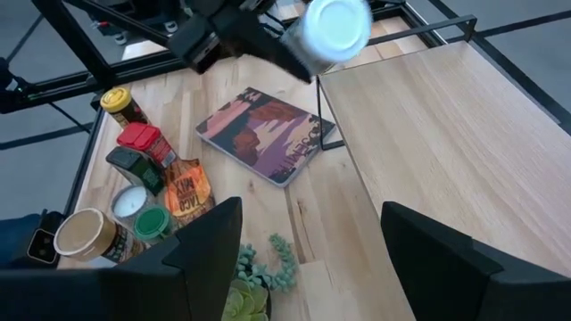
In the plane normal to the approach direction, the tool must move to align with the succulent @ (244, 308) by 52 millimeters left and 179 millimeters down.
In the left-right direction, the maroon book is displaced from the claw by 59 millimeters left.
Looking through the camera, the succulent @ (244, 308) is about 282 millimeters away.
